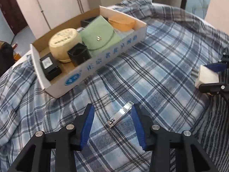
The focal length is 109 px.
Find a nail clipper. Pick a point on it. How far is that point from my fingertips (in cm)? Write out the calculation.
Where the fingertips would meet: at (112, 106), depth ≈ 13.1 cm
Nail clipper: at (119, 114), depth ≈ 14.8 cm
Ahead = object depth − fingertip depth = 14.8 − 13.1 = 1.7 cm
Right of the fingertips ≈ 1.0 cm
Down from the fingertips ≈ 1.7 cm
Distance = √(ahead² + right² + down²) = √(1.7² + 1.0² + 1.7²) = 2.6 cm
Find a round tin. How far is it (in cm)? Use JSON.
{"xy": [63, 43], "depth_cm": 17.9}
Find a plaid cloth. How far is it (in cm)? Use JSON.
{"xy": [157, 65], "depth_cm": 19.1}
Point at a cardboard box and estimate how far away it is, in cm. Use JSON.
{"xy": [95, 67], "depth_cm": 18.1}
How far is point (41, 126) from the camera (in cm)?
14.3
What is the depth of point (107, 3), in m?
1.070
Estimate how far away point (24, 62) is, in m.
0.236
